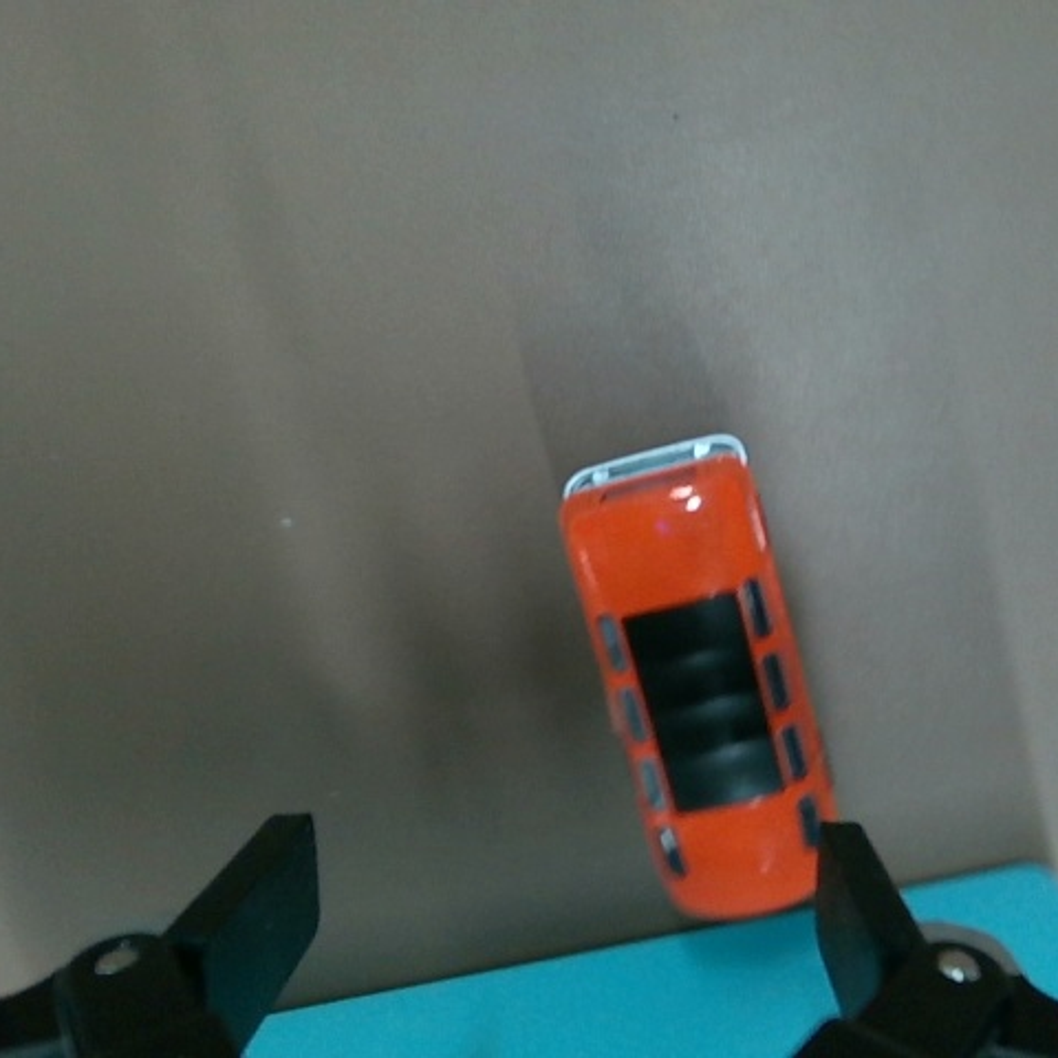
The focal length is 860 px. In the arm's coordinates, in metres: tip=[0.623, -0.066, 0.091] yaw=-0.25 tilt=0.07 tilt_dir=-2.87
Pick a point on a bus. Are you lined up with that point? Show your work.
Bus: at (693, 691)
Spot straight below the gripper: (612, 681)
Error right in the picture ~ 0.024 m
Error up in the picture ~ 0.016 m
Picture right, in the arm's axes = (cos(yaw), sin(yaw)) = (cos(-0.25), sin(-0.25)) = (0.969, -0.247)
Picture up, in the arm's axes = (-sin(yaw), cos(yaw)) = (0.247, 0.969)
Move = error right * picture right + error up * picture up = 0.024 * (0.969, -0.247) + 0.016 * (0.247, 0.969) = (0.027, 0.010) m
New position = tip + move = (0.623, -0.066) + (0.027, 0.010) = (0.650, -0.056) m
Distance to move = sqrt(0.027**2 + 0.010**2) = 0.029 m
Lined up (within 0.02 m)? 0.029 >= 0.02, so no
